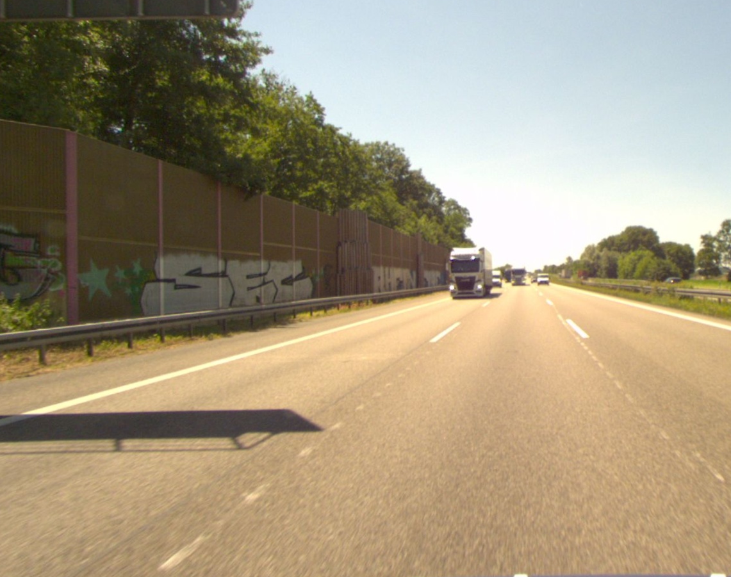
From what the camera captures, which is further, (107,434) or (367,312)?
(367,312)

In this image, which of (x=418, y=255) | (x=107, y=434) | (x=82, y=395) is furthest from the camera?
(x=418, y=255)

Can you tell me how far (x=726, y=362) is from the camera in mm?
9160

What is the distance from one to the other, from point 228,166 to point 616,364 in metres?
20.3

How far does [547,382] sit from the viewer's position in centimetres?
853

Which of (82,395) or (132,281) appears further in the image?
(132,281)

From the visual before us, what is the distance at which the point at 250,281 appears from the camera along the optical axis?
29.8 meters

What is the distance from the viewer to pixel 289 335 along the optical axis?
64.3 feet

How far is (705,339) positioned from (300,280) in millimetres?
25662

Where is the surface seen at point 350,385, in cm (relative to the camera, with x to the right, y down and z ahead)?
(-11, 154, 969)

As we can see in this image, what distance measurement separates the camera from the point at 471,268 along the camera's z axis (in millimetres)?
43693

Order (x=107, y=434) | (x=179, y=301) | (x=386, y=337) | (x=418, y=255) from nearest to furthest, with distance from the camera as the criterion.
(x=107, y=434), (x=386, y=337), (x=179, y=301), (x=418, y=255)

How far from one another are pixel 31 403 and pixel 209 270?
16249 mm

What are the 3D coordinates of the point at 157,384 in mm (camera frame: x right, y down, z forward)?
(-3269, 1627, 11236)

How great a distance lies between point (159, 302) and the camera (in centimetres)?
2316

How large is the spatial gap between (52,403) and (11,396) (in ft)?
4.81

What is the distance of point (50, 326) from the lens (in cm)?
1707

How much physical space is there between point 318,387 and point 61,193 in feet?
41.5

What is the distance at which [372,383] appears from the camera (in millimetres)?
9731

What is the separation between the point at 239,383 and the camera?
34.7ft

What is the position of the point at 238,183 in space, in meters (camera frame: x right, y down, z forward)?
(-4.83, -4.40, 26.73)

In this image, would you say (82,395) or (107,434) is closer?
(107,434)

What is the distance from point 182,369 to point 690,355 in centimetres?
1012
